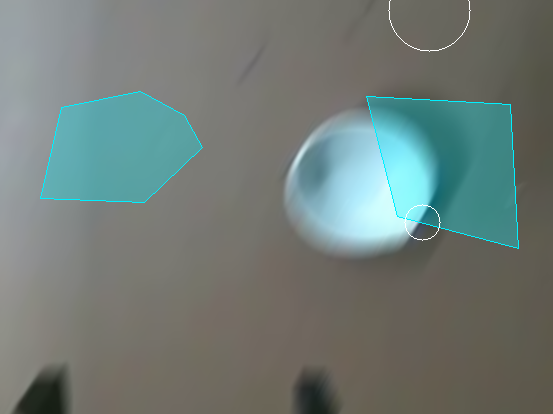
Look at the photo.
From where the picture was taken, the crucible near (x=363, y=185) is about 11.1 in away.
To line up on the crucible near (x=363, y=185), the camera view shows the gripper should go up.
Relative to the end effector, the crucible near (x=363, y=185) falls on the right.
